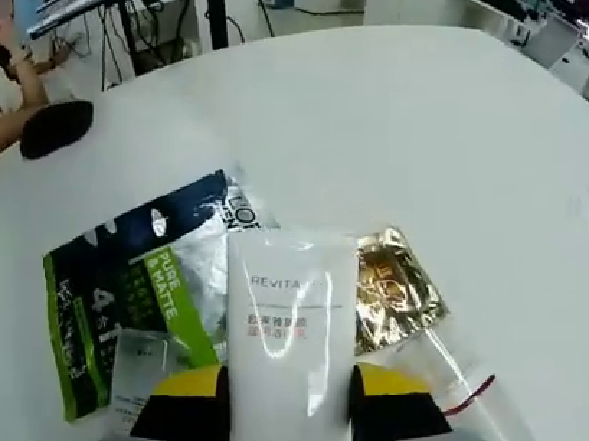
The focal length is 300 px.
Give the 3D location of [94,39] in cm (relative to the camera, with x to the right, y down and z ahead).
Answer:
(-89.8, -83.3, 97.1)

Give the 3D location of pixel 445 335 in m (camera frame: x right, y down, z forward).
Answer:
(0.083, 0.062, 0.143)

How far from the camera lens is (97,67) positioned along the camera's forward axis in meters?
1.097

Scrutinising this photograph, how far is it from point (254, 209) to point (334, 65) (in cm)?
25.0

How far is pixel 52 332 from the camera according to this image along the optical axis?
5.16 inches

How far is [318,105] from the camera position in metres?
0.275

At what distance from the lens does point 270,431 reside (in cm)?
8.5

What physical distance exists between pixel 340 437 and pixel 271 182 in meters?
0.163

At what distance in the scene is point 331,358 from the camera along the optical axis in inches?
3.81

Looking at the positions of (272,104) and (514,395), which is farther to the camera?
(272,104)

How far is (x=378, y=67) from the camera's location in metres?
0.345

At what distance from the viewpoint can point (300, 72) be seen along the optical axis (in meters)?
0.321

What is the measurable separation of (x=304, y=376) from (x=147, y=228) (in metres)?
0.135

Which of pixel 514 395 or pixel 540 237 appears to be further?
pixel 540 237

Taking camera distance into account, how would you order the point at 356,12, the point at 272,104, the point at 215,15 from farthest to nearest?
the point at 356,12
the point at 215,15
the point at 272,104

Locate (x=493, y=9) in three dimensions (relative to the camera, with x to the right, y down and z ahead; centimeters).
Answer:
(137.8, -149.4, 138.7)

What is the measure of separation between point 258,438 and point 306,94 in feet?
0.943

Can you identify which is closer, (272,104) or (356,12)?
(272,104)

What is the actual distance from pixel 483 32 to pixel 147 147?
36.34 inches

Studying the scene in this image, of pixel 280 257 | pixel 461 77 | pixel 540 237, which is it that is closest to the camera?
pixel 280 257

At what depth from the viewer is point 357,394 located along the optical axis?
8.5cm

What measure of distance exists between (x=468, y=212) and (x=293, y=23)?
3211 millimetres

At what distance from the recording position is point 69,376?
4.58 inches
